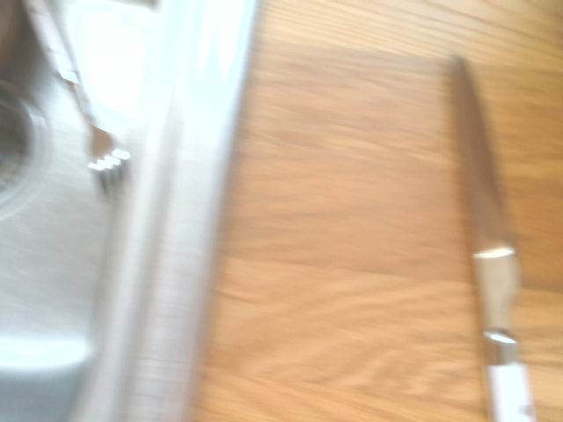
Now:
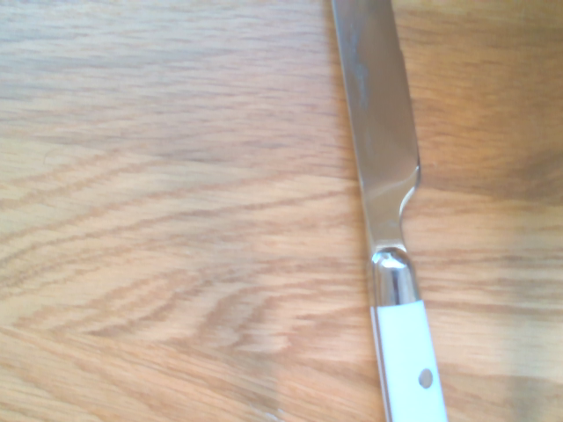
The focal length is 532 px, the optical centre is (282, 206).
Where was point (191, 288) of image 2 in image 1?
[369, 353]
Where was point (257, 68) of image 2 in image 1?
[411, 212]
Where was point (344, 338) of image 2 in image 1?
[466, 385]
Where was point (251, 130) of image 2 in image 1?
[407, 252]
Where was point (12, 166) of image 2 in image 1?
[258, 276]
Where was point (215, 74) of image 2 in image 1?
[384, 216]
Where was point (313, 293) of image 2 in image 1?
[447, 356]
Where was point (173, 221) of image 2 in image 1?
[357, 310]
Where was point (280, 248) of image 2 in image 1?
[425, 328]
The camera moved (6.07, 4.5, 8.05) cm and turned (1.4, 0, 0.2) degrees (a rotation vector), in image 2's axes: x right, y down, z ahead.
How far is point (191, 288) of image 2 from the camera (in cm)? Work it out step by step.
Same point in image 1: (369, 353)
Lens distortion: small
Without the rotation = (369, 353) rotated by (-1.4, 0, -0.2) degrees = (370, 367)
Disparity in x = 370 − 191 = 179 px
Pixels from centre = 370 − 282 = 88 px
Depth = (focal length × move right − pixels from centre × move ahead) ÷ disparity = (532 × 6.07 − 88 × 8.05) ÷ 179 = (3229.24 − 708.4) ÷ 179 = 2520.84 ÷ 179 = 14.1 cm
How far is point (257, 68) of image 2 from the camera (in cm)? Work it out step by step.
Same point in image 1: (411, 212)
Lens distortion: small
Without the rotation = (411, 212) rotated by (-1.4, 0, -0.2) degrees = (411, 225)
Disparity in y = 225 − 68 = 157 px
Pixels from centre = 225 − 206 = 19 px
Depth = (focal length × move down − pixels from centre × move ahead) ÷ disparity = (532 × 4.5 − 19 × 8.05) ÷ 157 = (2394 − 152.95) ÷ 157 = 2241.05 ÷ 157 = 14.3 cm
